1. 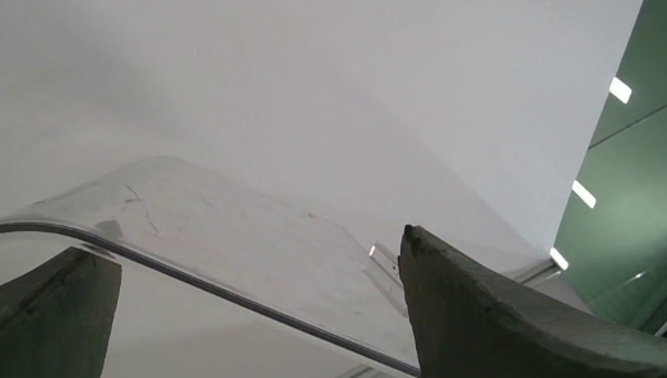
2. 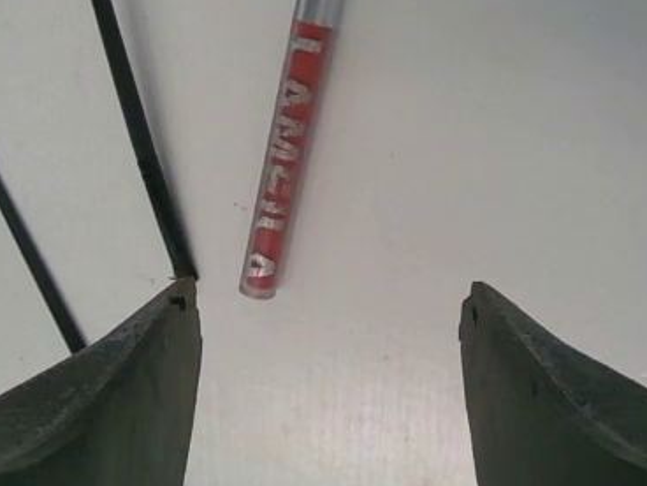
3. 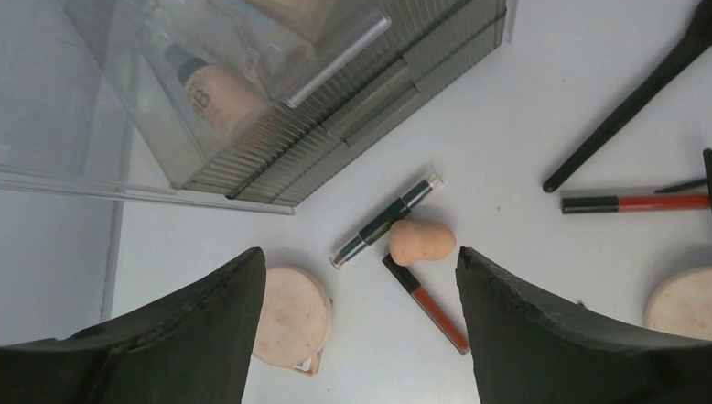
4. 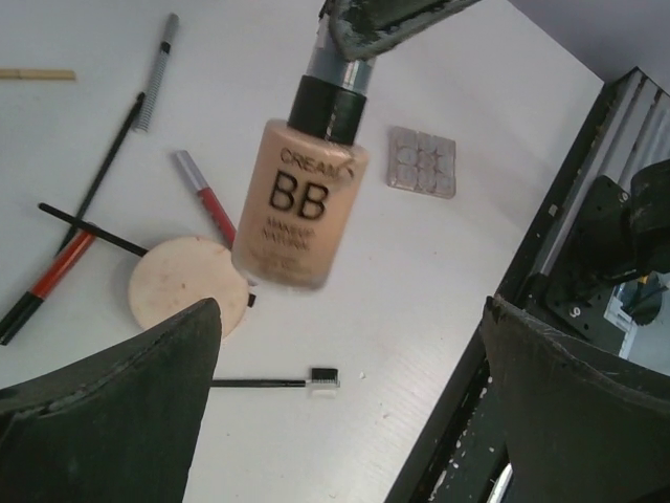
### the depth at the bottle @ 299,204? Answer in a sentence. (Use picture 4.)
From the lens, the bottle @ 299,204 is about 14.4 cm away.

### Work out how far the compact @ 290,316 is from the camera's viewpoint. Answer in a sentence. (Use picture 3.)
Judging by eye, the compact @ 290,316 is 35.0 cm from the camera.

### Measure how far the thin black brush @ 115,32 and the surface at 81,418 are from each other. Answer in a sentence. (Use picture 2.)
Between the thin black brush @ 115,32 and the surface at 81,418, the distance is 21.5 cm.

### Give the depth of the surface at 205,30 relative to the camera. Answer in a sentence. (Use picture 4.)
The camera depth at the surface at 205,30 is 44.8 cm.

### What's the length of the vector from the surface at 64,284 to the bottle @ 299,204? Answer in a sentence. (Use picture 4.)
As the crow flies, the surface at 64,284 to the bottle @ 299,204 is 28.5 cm.

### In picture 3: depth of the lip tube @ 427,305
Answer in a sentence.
The distance from the camera to the lip tube @ 427,305 is 32.8 cm.

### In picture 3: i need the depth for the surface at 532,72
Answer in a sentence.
The estimated depth of the surface at 532,72 from the camera is 32.8 cm.

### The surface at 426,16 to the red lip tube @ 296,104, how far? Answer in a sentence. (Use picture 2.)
The surface at 426,16 and the red lip tube @ 296,104 are 4.9 cm apart.

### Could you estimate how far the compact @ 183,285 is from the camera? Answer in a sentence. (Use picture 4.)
In camera coordinates, the compact @ 183,285 has a depth of 35.0 cm.

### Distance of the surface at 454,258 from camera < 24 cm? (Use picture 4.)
No.

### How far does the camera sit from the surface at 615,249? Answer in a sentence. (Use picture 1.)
The distance from the camera to the surface at 615,249 is 161.7 cm.

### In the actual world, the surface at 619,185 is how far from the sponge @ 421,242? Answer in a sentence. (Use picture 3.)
As the crow flies, the surface at 619,185 to the sponge @ 421,242 is 16.1 cm.

